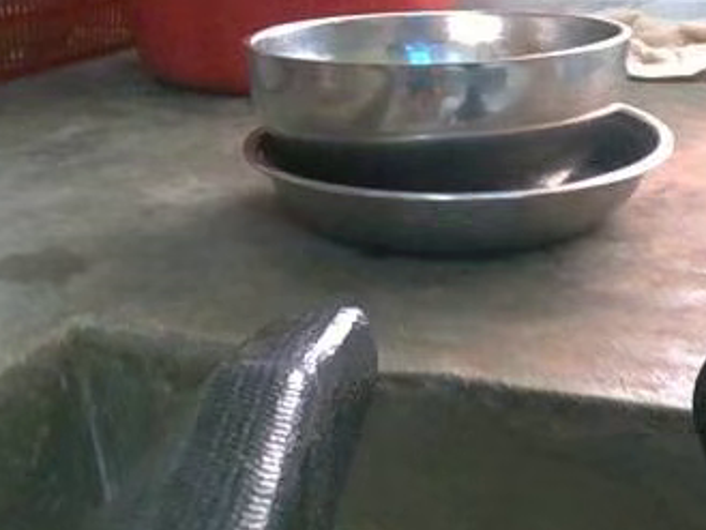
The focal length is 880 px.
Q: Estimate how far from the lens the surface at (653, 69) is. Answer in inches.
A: 22.7 inches
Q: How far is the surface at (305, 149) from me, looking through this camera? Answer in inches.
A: 12.1 inches
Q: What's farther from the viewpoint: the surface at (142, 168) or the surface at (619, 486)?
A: The surface at (142, 168)
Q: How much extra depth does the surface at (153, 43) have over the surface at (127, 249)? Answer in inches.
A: 10.0 inches
